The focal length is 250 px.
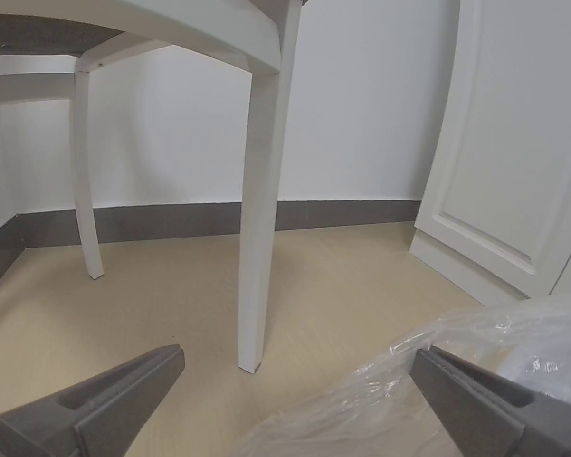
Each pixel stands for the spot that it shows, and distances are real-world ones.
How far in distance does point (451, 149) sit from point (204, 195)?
2.111ft

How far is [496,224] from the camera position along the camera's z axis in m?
0.443

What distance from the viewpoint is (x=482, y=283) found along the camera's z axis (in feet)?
1.586

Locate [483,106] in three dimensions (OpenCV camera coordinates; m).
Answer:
(0.459, -0.286, 0.434)

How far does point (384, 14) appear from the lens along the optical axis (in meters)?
0.543

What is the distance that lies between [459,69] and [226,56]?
0.659m

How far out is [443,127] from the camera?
54.1 cm

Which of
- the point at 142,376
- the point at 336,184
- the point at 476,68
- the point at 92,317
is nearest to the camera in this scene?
the point at 142,376

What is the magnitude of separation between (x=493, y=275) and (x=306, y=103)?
0.629 m

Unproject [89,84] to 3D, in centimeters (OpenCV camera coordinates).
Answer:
(-42.0, -30.7, 39.2)

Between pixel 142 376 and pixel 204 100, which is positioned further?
pixel 204 100

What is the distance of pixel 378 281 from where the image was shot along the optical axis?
21.41 inches

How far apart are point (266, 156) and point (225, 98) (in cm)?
42.5

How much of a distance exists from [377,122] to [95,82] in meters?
0.759

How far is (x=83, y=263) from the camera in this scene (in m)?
0.452

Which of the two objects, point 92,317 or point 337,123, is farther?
point 337,123

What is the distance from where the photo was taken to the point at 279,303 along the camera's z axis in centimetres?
44.5

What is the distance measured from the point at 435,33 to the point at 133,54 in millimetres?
919

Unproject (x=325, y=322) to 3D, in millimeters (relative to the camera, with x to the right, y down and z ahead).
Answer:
(70, 165, 412)

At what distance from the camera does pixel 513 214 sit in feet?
1.323

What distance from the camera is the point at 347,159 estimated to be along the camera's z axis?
0.720 metres

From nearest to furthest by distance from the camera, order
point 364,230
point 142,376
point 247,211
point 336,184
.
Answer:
point 142,376
point 247,211
point 336,184
point 364,230

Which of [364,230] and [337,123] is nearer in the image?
[337,123]
